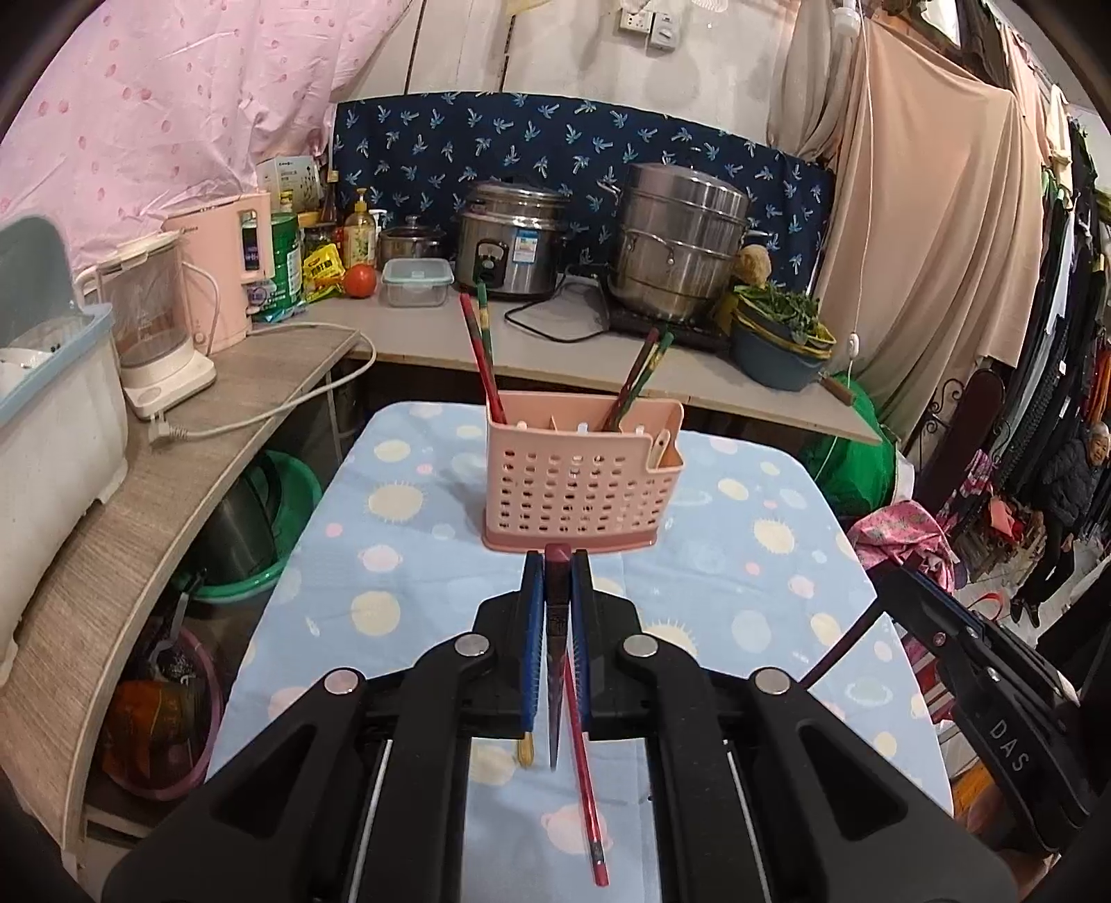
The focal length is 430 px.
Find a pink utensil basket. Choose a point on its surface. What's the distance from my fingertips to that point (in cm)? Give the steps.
Where the fingertips would meet: at (556, 562), depth ≈ 13.1 cm
Pink utensil basket: at (557, 484), depth ≈ 37.5 cm
Ahead = object depth - fingertip depth = 37.5 - 13.1 = 24.4 cm
Right of the fingertips ≈ 0.1 cm
Down from the fingertips ≈ -0.5 cm
Straight-line distance = √(ahead² + right² + down²) = √(24.4² + 0.1² + (-0.5)²) = 24.4 cm
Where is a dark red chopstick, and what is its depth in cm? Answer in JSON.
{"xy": [464, 299], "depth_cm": 33.0}
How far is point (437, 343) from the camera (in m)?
0.693
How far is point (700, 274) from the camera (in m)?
0.777
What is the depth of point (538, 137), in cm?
90.2
